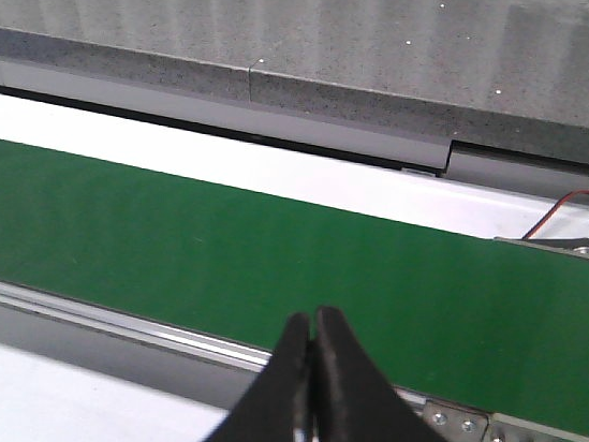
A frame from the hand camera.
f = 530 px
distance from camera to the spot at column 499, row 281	0.36 meters
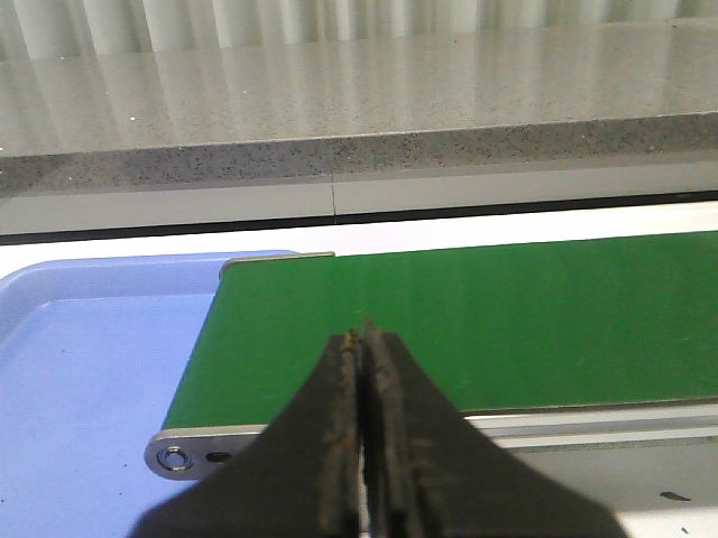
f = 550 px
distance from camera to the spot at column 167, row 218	0.57 meters
